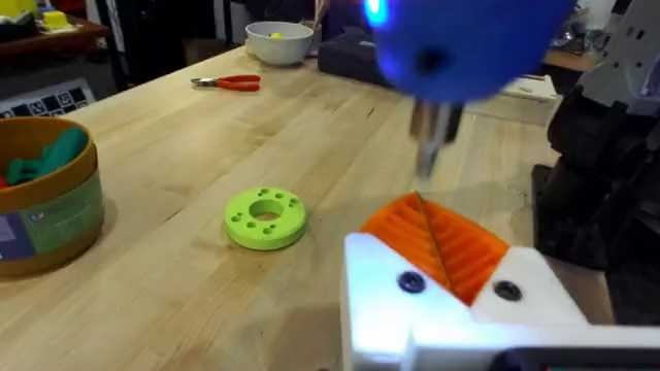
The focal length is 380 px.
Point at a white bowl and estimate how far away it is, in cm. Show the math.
Position in the image: (281, 52)
Edges: (248, 43), (309, 43)
Size in pixels = 309 − 248 = 61 px
Real size ≈ 13.6 cm
Depth = focal length × real size / size in pixels = 380 × 13.6 / 61 = 84.7 cm
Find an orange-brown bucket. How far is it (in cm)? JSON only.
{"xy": [52, 206], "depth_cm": 31.3}
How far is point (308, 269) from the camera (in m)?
0.371
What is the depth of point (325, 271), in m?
0.370
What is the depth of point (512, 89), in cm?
70.1
